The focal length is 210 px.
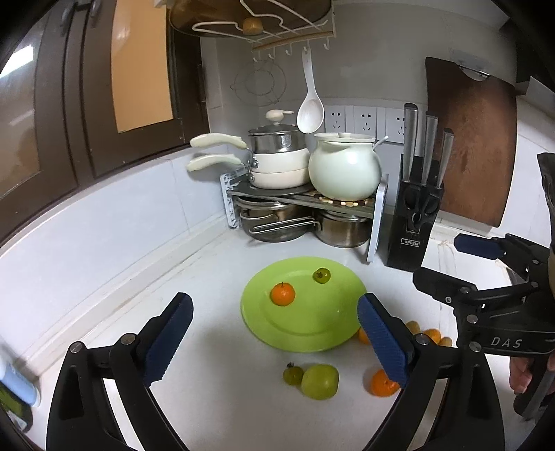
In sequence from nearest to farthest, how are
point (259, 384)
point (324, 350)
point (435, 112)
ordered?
point (259, 384)
point (324, 350)
point (435, 112)

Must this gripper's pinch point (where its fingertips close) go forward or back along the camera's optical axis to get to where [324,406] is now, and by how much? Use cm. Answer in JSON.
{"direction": "forward", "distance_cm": 7.5}

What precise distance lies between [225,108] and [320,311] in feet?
1.81

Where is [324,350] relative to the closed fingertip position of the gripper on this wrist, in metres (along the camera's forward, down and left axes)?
(0.137, 0.129, -0.071)

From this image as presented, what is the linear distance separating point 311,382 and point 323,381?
1.5cm

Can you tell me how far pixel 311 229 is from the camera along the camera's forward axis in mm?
592

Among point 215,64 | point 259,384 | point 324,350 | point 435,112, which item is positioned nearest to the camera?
point 259,384

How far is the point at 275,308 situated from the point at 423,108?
0.57 meters

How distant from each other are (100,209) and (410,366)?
482 millimetres

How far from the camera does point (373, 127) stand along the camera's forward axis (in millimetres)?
460

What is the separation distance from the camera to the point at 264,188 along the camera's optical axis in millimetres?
510

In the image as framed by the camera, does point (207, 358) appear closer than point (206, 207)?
Yes

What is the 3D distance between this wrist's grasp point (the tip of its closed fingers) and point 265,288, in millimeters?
276

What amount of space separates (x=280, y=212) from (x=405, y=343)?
1.461 feet

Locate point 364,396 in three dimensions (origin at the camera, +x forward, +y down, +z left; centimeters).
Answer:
(20.7, 21.4, -11.8)

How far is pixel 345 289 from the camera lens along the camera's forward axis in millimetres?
373

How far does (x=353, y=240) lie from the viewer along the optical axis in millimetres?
488

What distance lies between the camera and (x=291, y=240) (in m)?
0.55

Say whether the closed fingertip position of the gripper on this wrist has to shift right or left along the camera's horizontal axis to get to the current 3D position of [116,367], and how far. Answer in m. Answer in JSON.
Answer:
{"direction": "left", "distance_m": 0.055}

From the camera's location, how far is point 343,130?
0.51 metres

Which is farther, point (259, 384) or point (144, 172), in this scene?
point (144, 172)

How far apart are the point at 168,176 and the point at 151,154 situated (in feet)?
0.30

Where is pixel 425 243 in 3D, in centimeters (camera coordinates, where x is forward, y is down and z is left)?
(35.8, 1.6, -30.8)

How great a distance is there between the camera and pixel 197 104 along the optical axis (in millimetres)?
500

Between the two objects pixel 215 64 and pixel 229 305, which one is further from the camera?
pixel 215 64

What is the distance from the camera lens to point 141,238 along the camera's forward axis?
1.352ft

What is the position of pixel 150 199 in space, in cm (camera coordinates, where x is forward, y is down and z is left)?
(41.2, -7.9, 27.5)
